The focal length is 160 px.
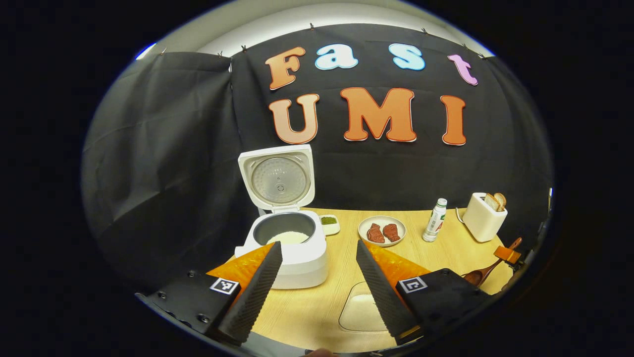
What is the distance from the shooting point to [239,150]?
1015 mm

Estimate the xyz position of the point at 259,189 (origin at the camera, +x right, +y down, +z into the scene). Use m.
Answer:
(-0.196, 0.036, 0.529)

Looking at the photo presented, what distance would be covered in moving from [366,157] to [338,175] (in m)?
0.182

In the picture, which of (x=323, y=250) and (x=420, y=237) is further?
(x=420, y=237)

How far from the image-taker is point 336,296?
1.038 ft

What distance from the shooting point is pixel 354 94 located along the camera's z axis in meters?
0.638

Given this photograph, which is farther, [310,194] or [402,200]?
[402,200]

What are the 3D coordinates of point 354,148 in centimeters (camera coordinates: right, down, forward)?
(18.8, -17.5, 74.1)

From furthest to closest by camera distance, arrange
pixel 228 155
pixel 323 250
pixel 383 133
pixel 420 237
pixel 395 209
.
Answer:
pixel 228 155 → pixel 395 209 → pixel 383 133 → pixel 420 237 → pixel 323 250

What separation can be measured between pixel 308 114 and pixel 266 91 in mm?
375

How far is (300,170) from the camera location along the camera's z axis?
50.2 cm

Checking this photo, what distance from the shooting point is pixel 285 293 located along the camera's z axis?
34.1 cm

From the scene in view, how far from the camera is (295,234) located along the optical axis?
1.863ft

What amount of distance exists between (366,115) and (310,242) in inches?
25.43

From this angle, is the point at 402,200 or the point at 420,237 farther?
the point at 402,200

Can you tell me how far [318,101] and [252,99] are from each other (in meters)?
0.492

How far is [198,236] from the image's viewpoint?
657mm

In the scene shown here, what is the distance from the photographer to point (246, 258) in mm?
105

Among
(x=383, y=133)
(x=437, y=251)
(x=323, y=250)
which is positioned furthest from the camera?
(x=383, y=133)

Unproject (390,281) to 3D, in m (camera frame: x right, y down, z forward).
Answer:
(0.046, 0.071, 0.071)

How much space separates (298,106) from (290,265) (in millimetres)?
834

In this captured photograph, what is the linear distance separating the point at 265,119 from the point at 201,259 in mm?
1064

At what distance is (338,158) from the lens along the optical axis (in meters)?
0.791
